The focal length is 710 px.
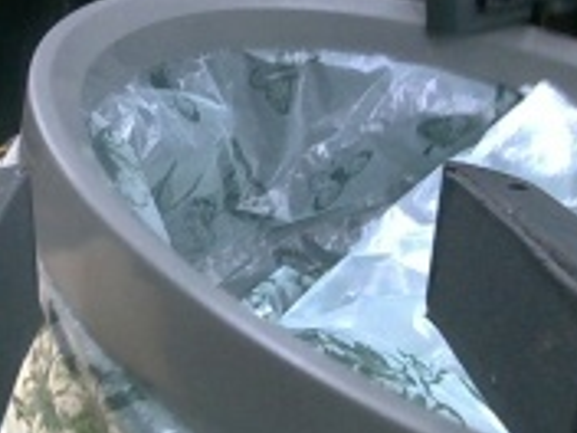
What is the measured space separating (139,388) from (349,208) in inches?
6.76

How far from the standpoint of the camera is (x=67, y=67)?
17.6 cm

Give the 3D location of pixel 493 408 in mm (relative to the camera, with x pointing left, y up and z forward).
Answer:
(-24, -23, 92)

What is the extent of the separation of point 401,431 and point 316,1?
0.223 meters

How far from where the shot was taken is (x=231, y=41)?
0.843ft

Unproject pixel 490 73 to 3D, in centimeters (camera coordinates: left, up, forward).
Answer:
(-7.8, 5.7, 29.4)

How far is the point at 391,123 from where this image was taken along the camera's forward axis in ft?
0.944

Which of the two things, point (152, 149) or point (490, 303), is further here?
point (152, 149)

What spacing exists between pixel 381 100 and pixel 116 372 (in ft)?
0.633

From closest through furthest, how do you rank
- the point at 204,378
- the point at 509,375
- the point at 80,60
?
the point at 509,375
the point at 204,378
the point at 80,60

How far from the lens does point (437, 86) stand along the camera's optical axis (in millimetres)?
293

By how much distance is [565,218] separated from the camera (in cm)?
9.3

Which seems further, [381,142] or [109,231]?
[381,142]

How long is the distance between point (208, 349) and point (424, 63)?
0.211 m

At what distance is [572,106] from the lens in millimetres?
285

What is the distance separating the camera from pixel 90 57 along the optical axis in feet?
0.631

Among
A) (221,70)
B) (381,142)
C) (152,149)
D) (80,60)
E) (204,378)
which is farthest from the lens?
(381,142)

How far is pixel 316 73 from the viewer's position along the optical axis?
11.06 inches

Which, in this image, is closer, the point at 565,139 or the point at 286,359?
the point at 286,359

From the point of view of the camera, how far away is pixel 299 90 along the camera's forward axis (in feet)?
0.911

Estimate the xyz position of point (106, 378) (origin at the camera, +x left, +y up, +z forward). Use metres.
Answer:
(0.032, -0.028, 0.122)

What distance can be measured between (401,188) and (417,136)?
0.072ft

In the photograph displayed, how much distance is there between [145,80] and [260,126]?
0.188 feet
